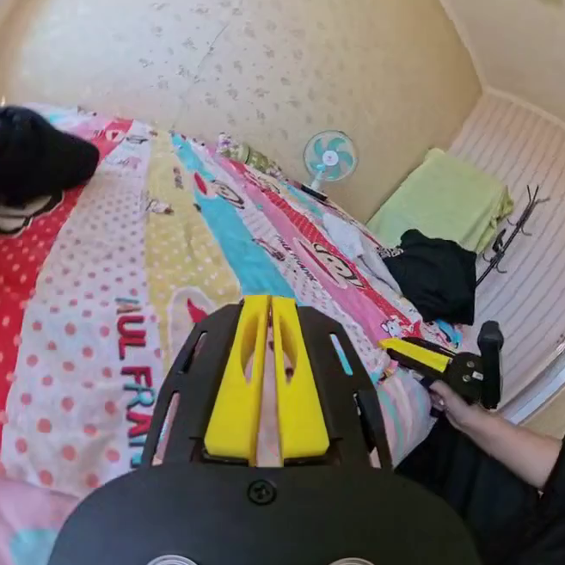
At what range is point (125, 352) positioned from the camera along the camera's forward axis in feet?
0.535

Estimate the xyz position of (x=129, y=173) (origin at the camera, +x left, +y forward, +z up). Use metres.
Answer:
(0.352, 0.469, 0.262)

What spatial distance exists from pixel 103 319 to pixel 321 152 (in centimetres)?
169.0

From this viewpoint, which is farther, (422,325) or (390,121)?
(390,121)

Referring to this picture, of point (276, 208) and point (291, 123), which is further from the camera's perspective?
point (291, 123)

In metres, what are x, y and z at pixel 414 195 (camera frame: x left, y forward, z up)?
(-1.321, 2.159, 0.886)

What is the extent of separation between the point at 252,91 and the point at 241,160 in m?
0.483

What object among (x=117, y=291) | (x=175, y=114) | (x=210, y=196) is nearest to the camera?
(x=117, y=291)

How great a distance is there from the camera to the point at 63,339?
136 millimetres

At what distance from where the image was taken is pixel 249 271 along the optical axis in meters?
0.382

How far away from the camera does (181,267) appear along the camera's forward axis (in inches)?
11.62

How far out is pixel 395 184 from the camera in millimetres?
2268

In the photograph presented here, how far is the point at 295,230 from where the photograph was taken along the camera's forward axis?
2.465 feet

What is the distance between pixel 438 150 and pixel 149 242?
287.5 cm

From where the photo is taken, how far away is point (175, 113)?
1.172 meters

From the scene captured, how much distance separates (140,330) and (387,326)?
0.456m

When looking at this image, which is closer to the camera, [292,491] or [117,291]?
[292,491]

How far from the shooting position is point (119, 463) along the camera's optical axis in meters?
0.099

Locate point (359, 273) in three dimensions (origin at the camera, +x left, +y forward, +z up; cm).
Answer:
(-23.1, 70.7, 3.0)

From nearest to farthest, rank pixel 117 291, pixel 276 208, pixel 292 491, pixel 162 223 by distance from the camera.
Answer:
pixel 292 491
pixel 117 291
pixel 162 223
pixel 276 208

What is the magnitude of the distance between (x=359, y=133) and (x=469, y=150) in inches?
58.21

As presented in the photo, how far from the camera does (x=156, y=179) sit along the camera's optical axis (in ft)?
1.679

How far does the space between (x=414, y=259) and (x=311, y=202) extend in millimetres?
689
